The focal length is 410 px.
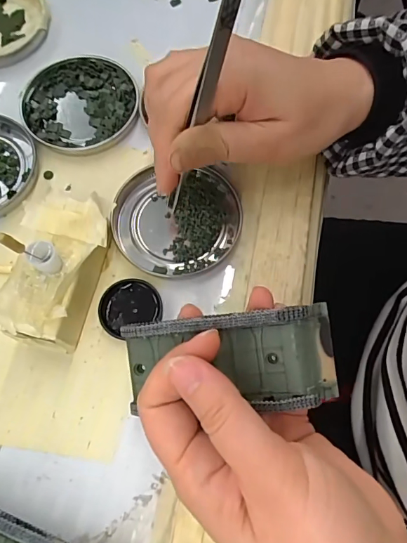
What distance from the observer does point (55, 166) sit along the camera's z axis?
0.930 ft

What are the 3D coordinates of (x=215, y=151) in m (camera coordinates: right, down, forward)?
(0.007, -0.061, 0.211)

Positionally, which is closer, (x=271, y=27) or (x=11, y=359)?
(x=11, y=359)

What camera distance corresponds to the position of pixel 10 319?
20.5 centimetres

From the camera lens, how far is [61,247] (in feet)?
0.748

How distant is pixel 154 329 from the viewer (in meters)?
0.193

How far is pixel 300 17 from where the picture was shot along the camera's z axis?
0.331 meters

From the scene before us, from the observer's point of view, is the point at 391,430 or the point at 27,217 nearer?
the point at 27,217

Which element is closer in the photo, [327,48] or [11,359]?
[11,359]

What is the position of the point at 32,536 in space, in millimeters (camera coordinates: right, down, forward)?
(-77, 119, 188)

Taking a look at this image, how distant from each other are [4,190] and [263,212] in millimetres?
170

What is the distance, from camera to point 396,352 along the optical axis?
0.290m

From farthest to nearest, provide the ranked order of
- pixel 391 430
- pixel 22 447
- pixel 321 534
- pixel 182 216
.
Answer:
pixel 391 430 > pixel 182 216 > pixel 22 447 > pixel 321 534

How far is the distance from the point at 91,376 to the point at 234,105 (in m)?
0.165

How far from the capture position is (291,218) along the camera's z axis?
26.6 centimetres

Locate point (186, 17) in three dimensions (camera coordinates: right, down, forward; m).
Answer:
(-0.013, -0.206, 0.342)

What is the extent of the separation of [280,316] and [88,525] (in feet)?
0.483

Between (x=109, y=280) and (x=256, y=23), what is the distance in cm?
23.4

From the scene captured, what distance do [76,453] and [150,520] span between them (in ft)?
0.169

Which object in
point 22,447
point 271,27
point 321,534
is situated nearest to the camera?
point 321,534

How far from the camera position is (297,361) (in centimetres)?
17.7

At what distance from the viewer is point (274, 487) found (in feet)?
0.455
